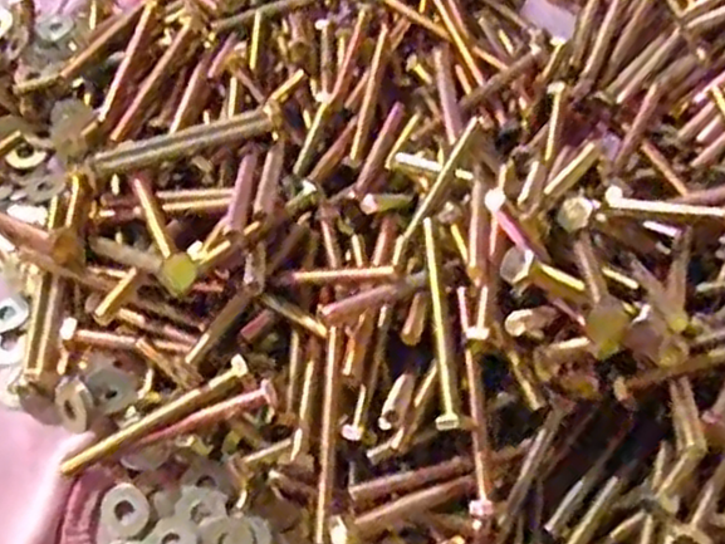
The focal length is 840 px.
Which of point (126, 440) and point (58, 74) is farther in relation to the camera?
point (58, 74)

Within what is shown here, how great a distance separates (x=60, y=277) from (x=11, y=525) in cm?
12.5

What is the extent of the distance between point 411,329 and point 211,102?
0.205m

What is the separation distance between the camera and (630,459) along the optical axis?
0.429 m

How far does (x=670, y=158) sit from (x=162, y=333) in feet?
1.094

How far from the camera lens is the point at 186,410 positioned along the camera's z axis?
40.0cm

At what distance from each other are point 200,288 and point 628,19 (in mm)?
369

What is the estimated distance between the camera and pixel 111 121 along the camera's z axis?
0.479m

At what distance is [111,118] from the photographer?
0.480 metres

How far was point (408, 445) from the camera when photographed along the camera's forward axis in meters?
0.392

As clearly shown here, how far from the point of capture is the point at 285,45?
0.541 metres

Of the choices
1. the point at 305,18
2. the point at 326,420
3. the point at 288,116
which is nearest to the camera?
the point at 326,420

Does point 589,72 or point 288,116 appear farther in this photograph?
point 589,72

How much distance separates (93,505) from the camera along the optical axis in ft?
1.330

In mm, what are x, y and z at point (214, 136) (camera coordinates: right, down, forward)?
(-84, -77, 469)

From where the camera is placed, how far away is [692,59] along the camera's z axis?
0.595m

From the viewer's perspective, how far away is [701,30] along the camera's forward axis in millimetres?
590

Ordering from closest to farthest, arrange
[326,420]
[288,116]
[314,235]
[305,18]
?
[326,420] < [314,235] < [288,116] < [305,18]

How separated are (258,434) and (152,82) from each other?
22.7cm

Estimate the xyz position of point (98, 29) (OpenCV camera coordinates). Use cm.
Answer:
(-16.8, -15.5, 52.3)

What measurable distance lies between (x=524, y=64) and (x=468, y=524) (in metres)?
0.286

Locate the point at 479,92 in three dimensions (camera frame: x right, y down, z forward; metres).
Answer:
(0.071, -0.111, 0.524)

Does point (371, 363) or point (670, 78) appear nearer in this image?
point (371, 363)
